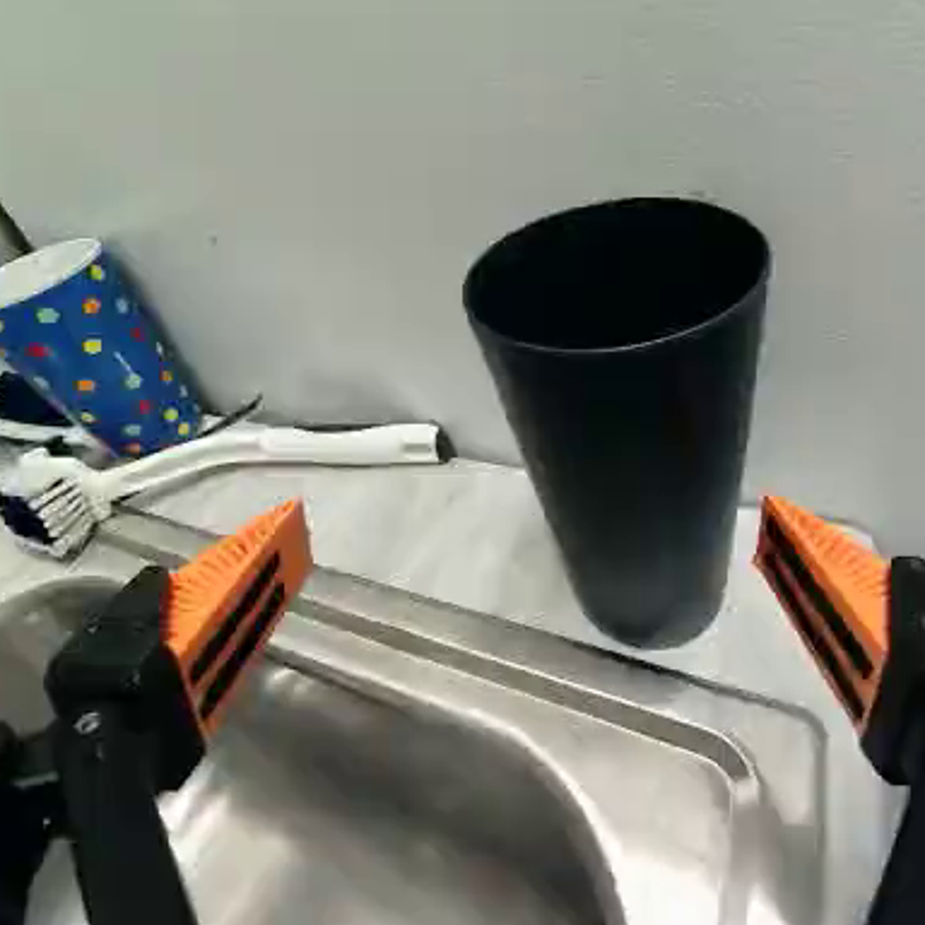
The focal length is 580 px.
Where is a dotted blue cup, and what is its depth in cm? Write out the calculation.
Position in the image: (59, 311)
Endpoints: (46, 396), (136, 299)
Size in the image = √((136 − 46)² + (396 − 299)²) = 132 px
True size ≈ 8.1 cm
Distance from the camera = focal length × true size ÷ size in the image = 580 × 8.1 ÷ 132 = 35.6 cm
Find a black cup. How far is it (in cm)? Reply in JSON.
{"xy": [615, 311], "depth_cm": 21.3}
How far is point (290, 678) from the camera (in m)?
0.292
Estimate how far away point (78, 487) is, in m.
0.352
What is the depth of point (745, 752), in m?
0.210
